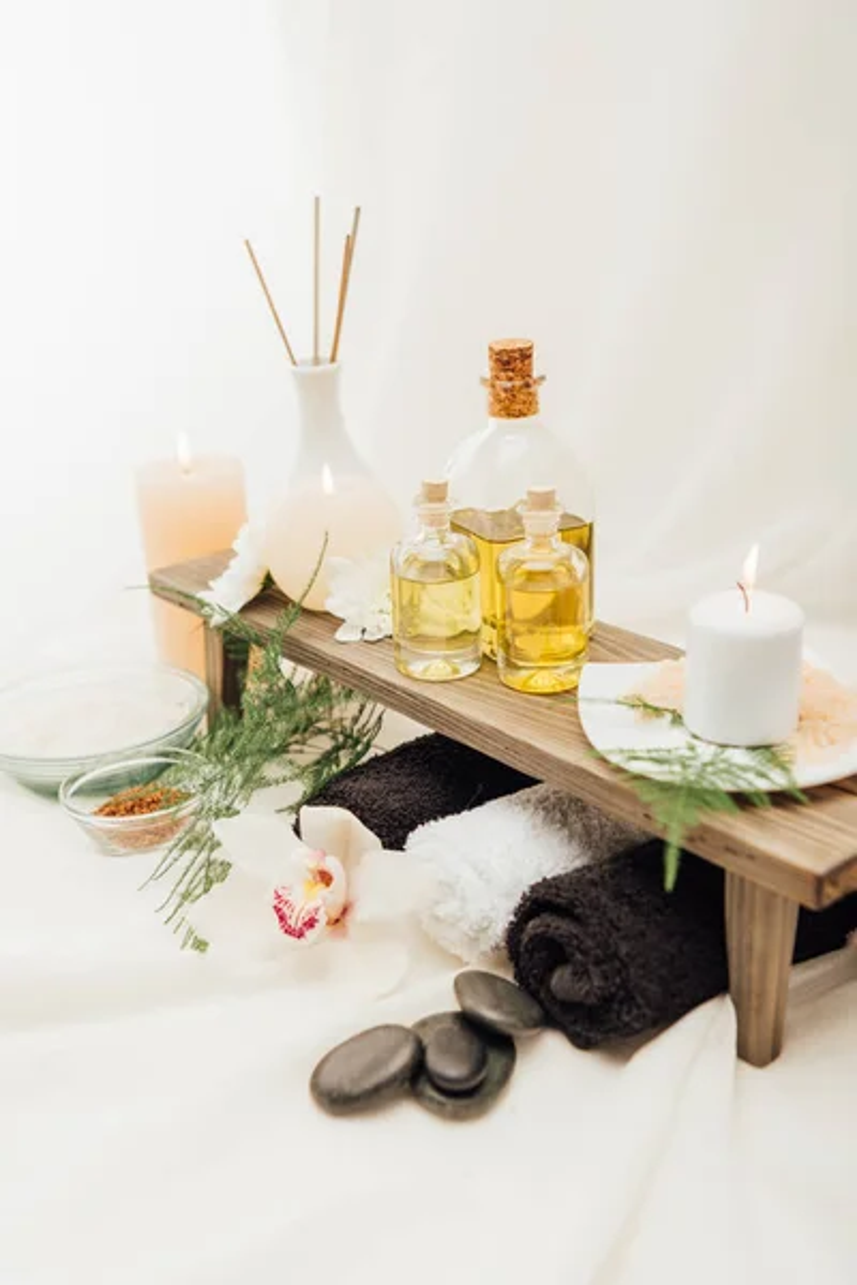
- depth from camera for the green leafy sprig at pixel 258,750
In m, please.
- approx. 1.404 m
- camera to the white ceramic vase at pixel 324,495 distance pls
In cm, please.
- approx. 140.9 cm
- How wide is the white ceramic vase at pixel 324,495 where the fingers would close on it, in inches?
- approx. 3.0 in
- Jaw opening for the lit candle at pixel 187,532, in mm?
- approx. 67 mm
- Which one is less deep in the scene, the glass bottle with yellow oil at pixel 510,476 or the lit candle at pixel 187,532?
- the glass bottle with yellow oil
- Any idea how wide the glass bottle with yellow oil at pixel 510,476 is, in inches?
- approx. 3.3 in
